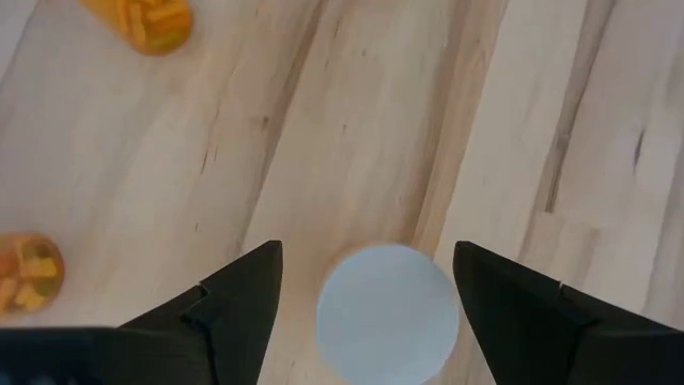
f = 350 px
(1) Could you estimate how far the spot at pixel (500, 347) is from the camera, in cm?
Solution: 8.1 centimeters
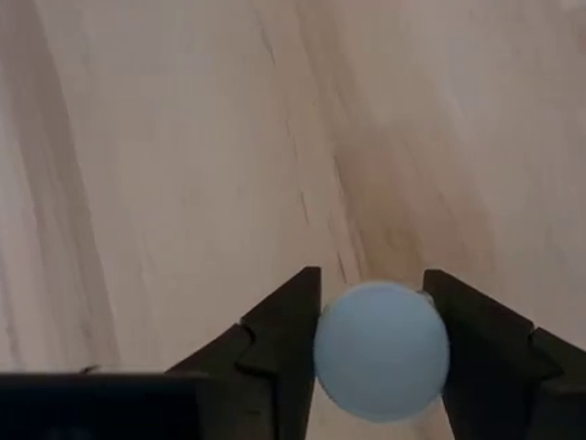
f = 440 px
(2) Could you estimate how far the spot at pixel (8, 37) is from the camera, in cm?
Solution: 21.3 centimeters
